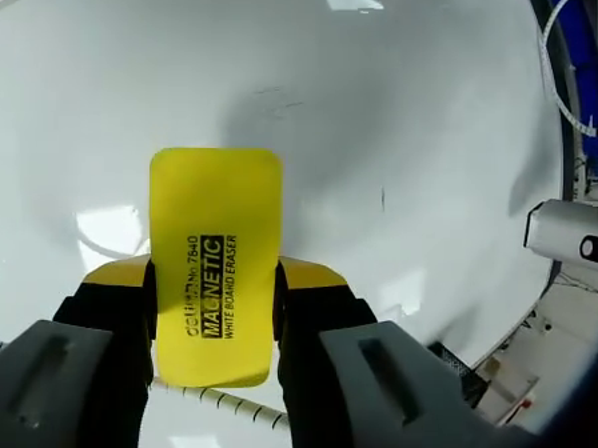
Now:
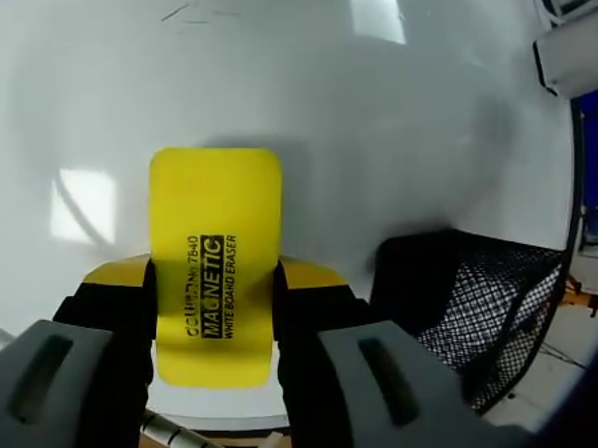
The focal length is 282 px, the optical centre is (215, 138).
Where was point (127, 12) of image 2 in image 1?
hidden
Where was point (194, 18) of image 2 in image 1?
hidden
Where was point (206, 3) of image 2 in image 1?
hidden
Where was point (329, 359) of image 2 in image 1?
on the gripper
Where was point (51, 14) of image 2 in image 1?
hidden
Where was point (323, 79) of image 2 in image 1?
hidden
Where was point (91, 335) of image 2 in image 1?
on the gripper
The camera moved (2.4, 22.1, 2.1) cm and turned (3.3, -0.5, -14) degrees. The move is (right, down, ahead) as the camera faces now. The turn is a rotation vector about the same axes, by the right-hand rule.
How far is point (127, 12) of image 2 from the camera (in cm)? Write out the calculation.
Match in image 1: hidden, so can't triangulate
Estimated depth ≈ 14.5 cm
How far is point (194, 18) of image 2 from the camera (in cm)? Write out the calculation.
Match in image 1: hidden, so can't triangulate
Estimated depth ≈ 14.5 cm
